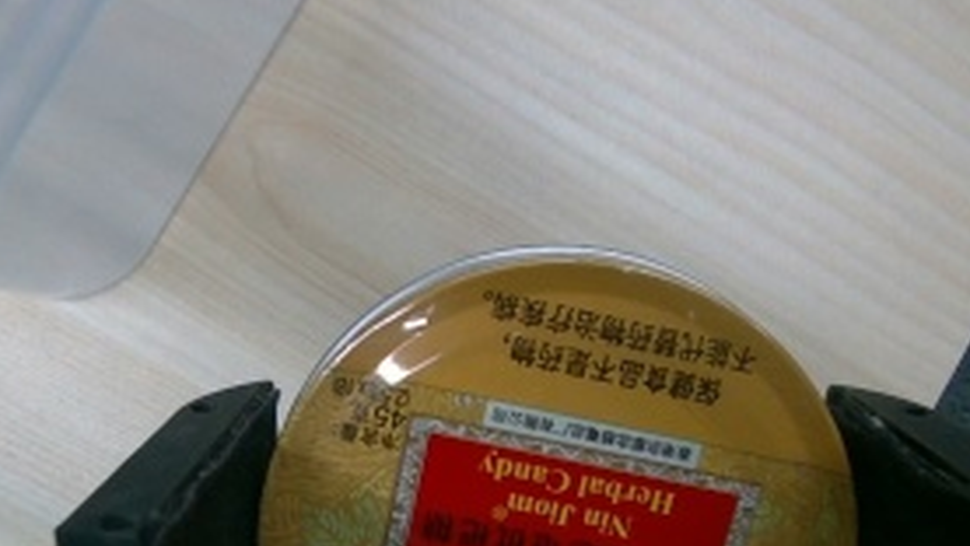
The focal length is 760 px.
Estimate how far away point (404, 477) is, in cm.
7.9
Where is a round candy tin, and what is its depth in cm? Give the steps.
Pixel: (558, 509)
Edge pixels: (264, 526), (852, 526)
Size in the image = 852 − 264 = 588 px
Real size ≈ 6.3 cm
Depth = focal length × real size / size in the image = 760 × 6.3 / 588 = 8.1 cm
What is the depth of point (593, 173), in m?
0.216
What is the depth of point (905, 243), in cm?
22.4
